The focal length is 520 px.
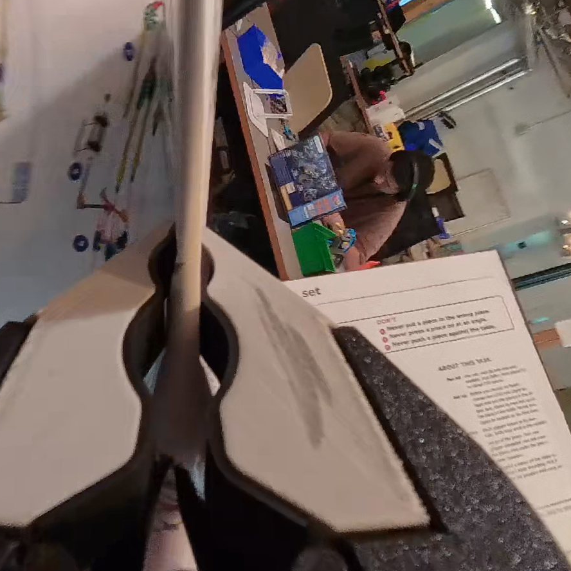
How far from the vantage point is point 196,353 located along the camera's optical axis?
10.7cm

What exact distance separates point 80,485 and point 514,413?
44.1 centimetres

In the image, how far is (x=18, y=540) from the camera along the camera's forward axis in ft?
0.19

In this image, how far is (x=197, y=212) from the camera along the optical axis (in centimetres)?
10.3

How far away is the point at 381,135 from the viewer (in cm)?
453.9

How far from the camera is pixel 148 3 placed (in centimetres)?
15.7

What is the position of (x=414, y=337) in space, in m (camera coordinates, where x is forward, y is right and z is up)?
(0.443, 0.096, -0.040)

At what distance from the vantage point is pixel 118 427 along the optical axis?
0.07 m

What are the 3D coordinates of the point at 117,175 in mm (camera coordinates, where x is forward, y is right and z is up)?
(153, -53, 35)

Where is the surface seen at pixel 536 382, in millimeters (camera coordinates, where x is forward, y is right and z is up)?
(468, 194, -77)

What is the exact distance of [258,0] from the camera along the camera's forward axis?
3.279ft

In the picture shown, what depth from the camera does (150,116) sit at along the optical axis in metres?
0.15

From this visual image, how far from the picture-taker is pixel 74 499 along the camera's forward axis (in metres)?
0.06
